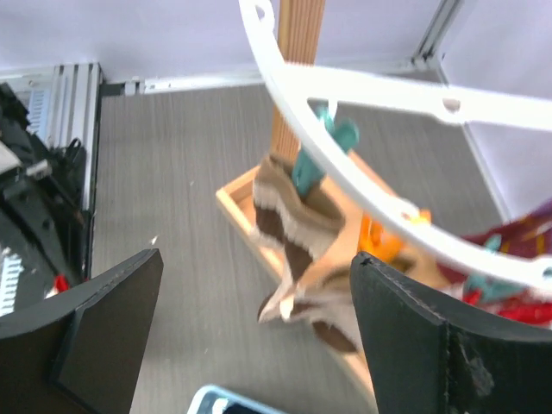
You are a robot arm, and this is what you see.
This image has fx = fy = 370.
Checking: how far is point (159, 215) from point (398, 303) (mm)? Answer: About 581 mm apart.
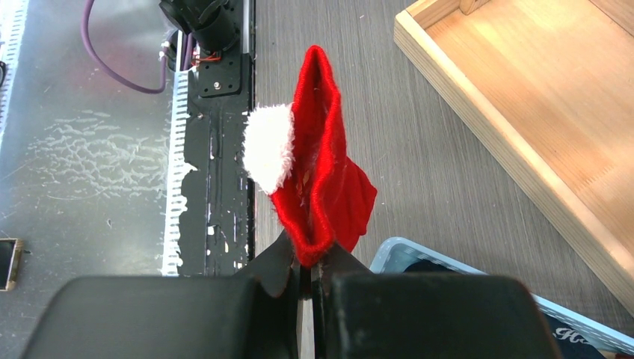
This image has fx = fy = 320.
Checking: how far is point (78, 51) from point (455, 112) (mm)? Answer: About 654 mm apart.
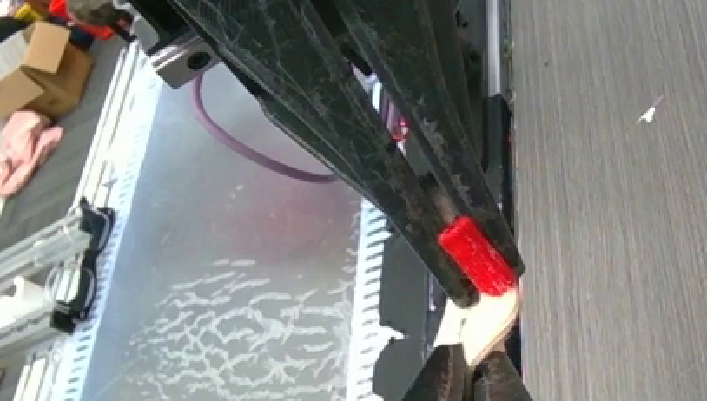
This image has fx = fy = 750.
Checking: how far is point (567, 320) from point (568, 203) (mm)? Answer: About 83 mm apart.
